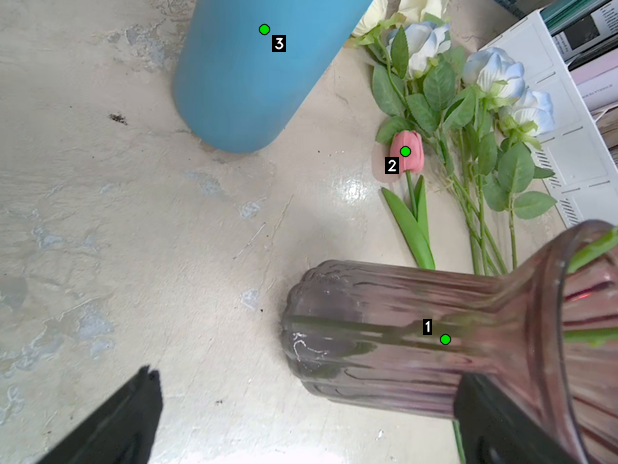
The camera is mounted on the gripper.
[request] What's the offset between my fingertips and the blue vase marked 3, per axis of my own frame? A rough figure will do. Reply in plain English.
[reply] 2 cm to the left, 8 cm up and 12 cm forward in the hand's frame.
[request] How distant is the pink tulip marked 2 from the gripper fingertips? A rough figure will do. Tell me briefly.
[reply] 29 cm.
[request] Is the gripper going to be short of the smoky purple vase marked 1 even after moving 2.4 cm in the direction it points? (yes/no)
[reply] Yes.
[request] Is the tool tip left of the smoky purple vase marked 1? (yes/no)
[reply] Yes.
